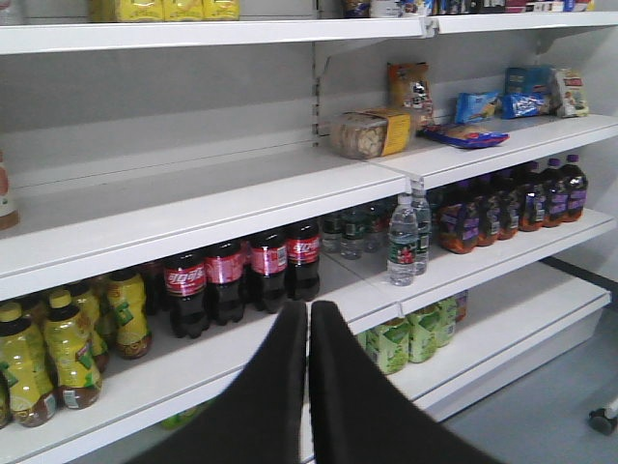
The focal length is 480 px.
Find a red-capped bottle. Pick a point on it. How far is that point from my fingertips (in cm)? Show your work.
Where the fingertips would meet: at (306, 337), depth: about 12.0 cm
Red-capped bottle: at (183, 268), depth: about 90.7 cm
Ahead = object depth - fingertip depth = 90.7 - 12.0 = 78.7 cm
Right of the fingertips: about -23.2 cm
Down from the fingertips: about 6.5 cm
Straight-line distance = sqrt(ahead^2 + right^2 + down^2) = sqrt(78.7^2 + (-23.2)^2 + 6.5^2) = 82.3 cm
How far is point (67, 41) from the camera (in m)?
0.567
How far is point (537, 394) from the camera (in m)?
1.397
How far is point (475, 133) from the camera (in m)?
1.140
